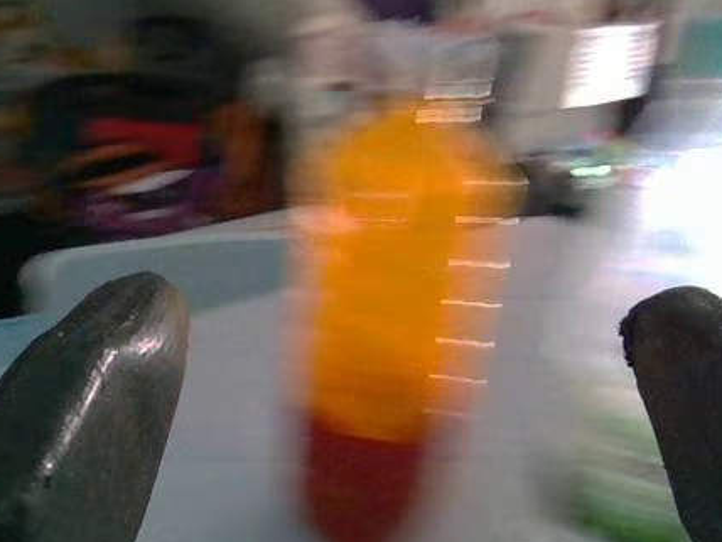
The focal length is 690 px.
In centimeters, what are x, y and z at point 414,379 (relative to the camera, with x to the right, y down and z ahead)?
(1.9, 4.0, 25.3)

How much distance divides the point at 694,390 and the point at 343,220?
6.66 inches

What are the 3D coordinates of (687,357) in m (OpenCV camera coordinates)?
(0.041, 0.011, 0.086)

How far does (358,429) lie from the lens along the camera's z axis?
0.853ft

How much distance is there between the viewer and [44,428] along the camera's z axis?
2.45 inches

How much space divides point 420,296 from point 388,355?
2.5 cm

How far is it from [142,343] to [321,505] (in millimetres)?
217

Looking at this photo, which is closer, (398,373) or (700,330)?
(700,330)

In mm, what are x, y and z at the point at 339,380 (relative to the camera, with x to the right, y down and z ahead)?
(-8, 41, 259)

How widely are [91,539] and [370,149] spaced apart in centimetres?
18.9

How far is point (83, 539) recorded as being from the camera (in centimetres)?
6.5

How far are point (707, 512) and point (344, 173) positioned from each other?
18.1 cm

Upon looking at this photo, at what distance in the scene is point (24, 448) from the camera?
0.197ft

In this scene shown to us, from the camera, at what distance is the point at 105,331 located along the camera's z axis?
77 mm

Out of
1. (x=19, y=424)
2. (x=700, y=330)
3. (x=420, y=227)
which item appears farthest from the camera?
(x=420, y=227)

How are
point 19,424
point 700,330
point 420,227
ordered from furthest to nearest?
point 420,227 > point 700,330 > point 19,424

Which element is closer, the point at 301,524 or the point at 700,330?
the point at 700,330

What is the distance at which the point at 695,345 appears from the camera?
84 mm

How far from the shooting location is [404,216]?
23.6cm

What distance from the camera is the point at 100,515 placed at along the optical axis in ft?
0.23

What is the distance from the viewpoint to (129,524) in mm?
77

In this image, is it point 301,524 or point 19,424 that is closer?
point 19,424
